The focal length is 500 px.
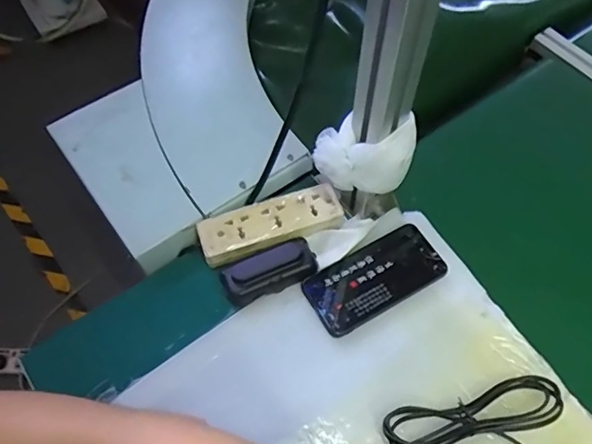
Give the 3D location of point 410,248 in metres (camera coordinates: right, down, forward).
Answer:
(0.132, 0.031, 0.575)

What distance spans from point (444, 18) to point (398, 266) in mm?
437

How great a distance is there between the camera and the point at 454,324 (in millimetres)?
539

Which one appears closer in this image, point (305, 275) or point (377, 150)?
point (377, 150)

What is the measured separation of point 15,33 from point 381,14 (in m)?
2.46

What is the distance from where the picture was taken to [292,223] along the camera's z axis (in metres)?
0.59

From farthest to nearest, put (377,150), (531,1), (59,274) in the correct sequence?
(59,274) → (531,1) → (377,150)

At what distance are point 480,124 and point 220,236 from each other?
1.333 ft

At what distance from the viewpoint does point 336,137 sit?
0.52 metres

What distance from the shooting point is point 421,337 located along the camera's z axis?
1.746 feet

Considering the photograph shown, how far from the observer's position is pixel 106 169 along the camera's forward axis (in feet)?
2.17

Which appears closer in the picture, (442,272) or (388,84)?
(388,84)

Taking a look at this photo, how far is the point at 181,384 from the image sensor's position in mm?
506

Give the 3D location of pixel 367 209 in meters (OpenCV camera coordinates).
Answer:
(0.085, -0.014, 0.595)

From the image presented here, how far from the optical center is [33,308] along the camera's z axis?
178.8cm

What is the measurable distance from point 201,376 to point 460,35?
26.18 inches

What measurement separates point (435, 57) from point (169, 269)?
55.2 centimetres

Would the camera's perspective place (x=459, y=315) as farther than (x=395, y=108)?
Yes

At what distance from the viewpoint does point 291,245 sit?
1.867 ft

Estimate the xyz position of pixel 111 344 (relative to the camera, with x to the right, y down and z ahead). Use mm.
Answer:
(-220, 147, 592)

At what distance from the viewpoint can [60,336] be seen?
58.0 cm

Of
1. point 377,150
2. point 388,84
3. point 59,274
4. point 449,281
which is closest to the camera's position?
point 388,84

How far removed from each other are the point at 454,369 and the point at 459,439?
0.244 feet
